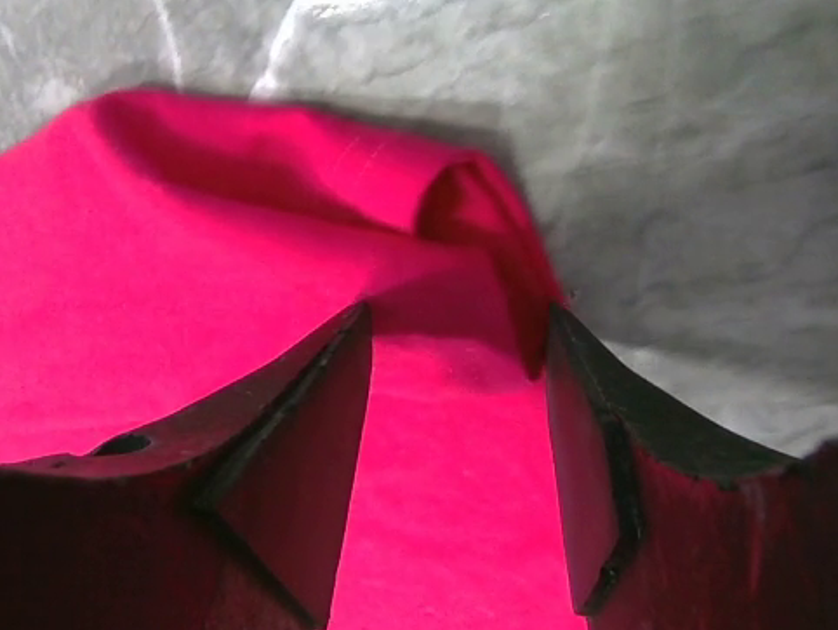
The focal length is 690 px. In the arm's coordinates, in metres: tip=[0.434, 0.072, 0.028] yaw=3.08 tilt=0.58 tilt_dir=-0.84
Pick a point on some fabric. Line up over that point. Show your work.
Fabric: pixel (166, 239)
Spot straight below the gripper: (460, 314)
Gap right in the picture ≈ -0.085 m
Gap up in the picture ≈ 0.003 m
Picture right, in the arm's axes = (cos(yaw), sin(yaw)) = (cos(3.08), sin(3.08)) = (-0.998, 0.062)
Picture up, in the arm's axes = (-sin(yaw), cos(yaw)) = (-0.062, -0.998)
Move = gap right × picture right + gap up × picture up = -0.085 × (-0.998, 0.062) + 0.003 × (-0.062, -0.998) = (0.085, -0.008) m
New position = tip + move = (0.434, 0.072) + (0.085, -0.008) = (0.519, 0.064) m
Length of the move = √(0.085² + (-0.008)²) = 0.085 m
Already lined up (within 0.02 m)? 0.085 ≥ 0.02, so no
